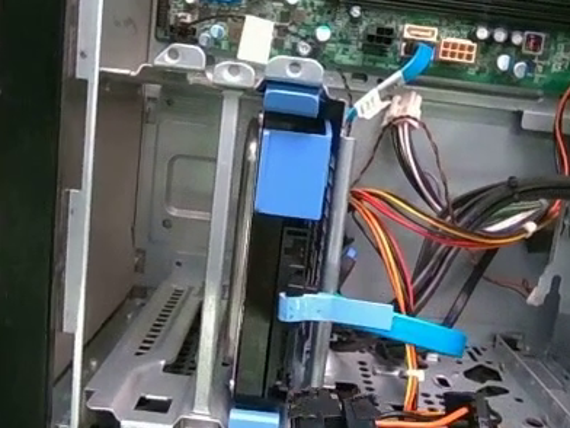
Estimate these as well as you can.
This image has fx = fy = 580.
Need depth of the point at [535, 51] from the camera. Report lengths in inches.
roughly 11.9 in
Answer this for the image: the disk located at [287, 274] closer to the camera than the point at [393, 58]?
yes
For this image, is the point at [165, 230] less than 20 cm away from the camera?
no
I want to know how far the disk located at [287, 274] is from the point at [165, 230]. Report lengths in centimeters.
roughly 17.0 cm
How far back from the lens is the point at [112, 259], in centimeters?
roughly 28.6 cm
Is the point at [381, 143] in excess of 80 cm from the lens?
no
